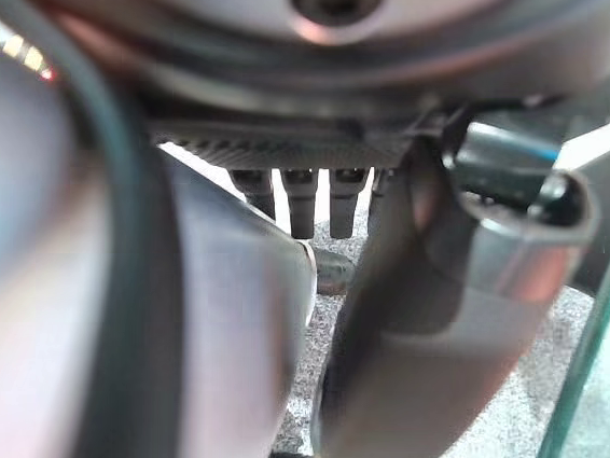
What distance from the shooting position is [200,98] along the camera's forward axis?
6.4 cm

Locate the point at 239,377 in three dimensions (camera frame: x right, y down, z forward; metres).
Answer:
(-0.016, 0.038, 0.082)

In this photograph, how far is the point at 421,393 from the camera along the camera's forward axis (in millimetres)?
66

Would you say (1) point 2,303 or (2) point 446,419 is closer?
(1) point 2,303

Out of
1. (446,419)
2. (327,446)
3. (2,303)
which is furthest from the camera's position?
(327,446)

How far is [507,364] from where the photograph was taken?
2.36 inches

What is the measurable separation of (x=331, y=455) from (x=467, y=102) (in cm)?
9.6

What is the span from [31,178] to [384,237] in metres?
0.059

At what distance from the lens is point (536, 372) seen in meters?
0.510

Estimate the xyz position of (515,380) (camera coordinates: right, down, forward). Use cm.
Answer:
(35.0, 25.3, 50.8)

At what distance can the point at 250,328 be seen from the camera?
87 millimetres

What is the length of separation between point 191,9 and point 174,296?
0.164ft

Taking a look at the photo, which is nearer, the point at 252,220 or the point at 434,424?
the point at 434,424

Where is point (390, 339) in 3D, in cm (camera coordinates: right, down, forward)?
(1.7, 2.3, 6.4)

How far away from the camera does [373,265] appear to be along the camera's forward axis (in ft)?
0.225

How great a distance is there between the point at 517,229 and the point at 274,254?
0.070 meters

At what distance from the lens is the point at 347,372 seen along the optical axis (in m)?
0.076

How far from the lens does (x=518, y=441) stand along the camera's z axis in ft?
1.627

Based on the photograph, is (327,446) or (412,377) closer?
(412,377)

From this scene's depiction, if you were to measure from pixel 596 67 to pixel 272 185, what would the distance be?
4.26 inches

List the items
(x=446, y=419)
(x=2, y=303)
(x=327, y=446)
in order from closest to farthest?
(x=2, y=303) < (x=446, y=419) < (x=327, y=446)

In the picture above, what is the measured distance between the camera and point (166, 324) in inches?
2.61

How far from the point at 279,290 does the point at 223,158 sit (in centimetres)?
4.2
